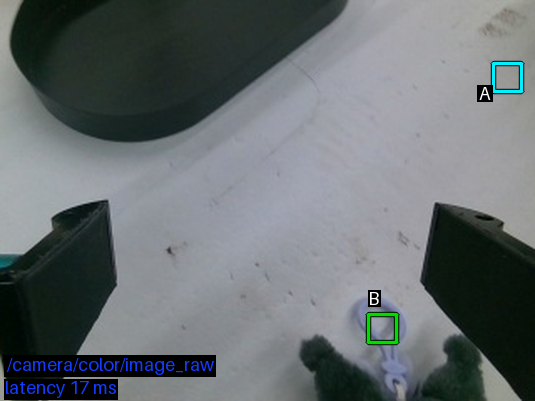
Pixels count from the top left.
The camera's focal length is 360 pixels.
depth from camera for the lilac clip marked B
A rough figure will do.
0.21 m

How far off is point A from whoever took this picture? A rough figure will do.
0.32 m

